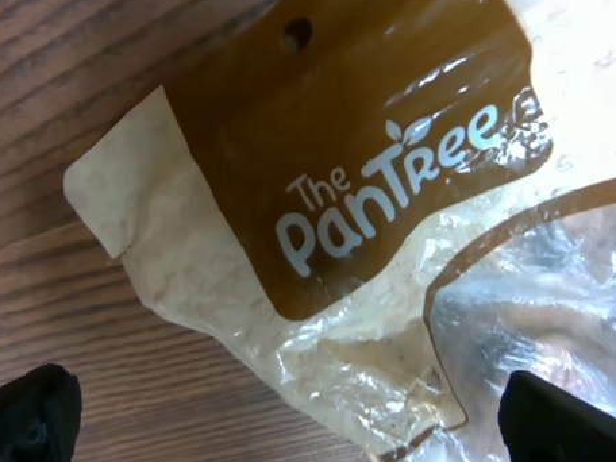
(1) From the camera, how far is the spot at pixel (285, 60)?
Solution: 4 inches, roughly.
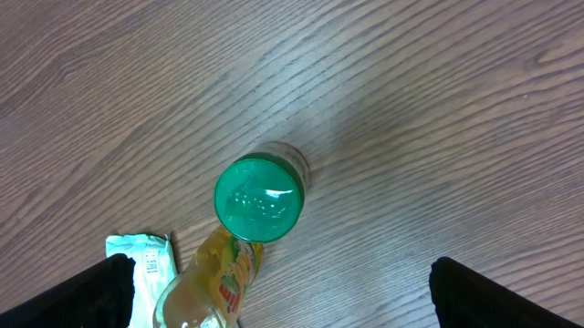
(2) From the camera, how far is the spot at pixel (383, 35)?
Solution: 10 inches, roughly.
